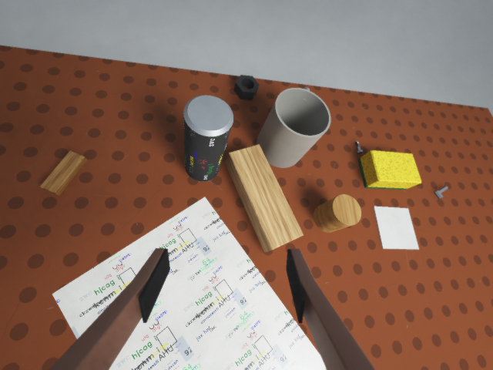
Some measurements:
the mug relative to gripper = right 9.9 cm / up 5.7 cm / forward 29.7 cm
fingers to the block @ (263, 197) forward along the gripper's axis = 19.4 cm
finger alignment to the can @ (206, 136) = left 3.1 cm / up 5.2 cm
